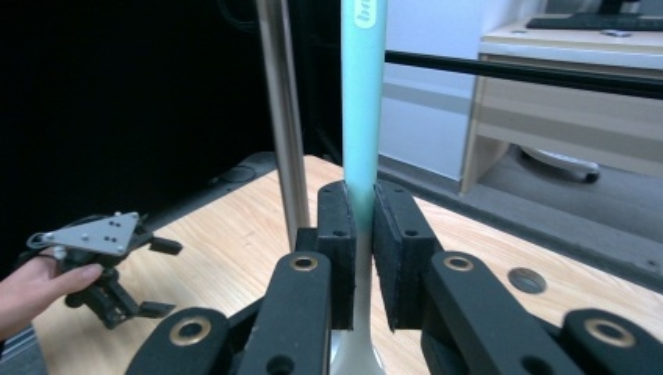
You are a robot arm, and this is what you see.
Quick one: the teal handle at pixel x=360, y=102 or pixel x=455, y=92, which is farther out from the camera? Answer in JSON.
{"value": "pixel x=455, y=92"}
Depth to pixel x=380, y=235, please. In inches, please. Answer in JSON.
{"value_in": 3.6}
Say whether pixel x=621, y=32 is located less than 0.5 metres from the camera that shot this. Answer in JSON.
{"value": false}
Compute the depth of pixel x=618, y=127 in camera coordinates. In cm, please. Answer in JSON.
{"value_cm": 115.3}
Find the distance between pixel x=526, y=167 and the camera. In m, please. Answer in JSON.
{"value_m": 1.839}
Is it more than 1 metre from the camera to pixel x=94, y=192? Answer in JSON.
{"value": true}
